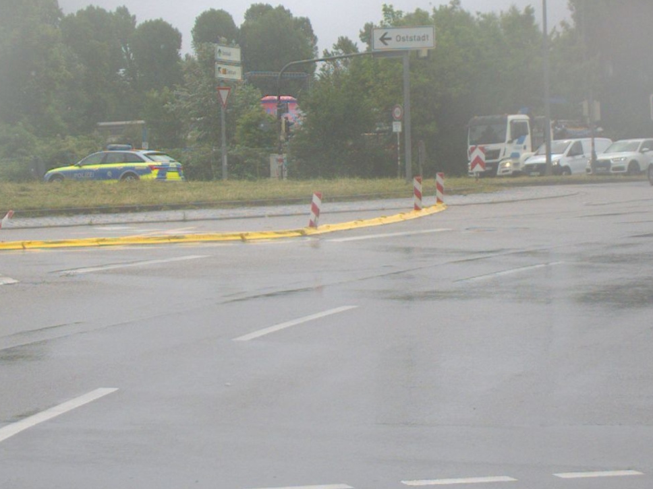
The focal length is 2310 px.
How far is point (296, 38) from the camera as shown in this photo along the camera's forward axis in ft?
149

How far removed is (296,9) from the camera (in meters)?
45.5

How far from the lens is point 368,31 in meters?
45.7

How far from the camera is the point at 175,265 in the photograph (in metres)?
24.4

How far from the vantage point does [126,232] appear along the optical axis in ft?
103

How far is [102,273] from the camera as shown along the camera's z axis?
23.3 m

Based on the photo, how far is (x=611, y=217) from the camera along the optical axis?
33.4 meters

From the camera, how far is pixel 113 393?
13122 mm

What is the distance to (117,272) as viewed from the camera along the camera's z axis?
2317 centimetres
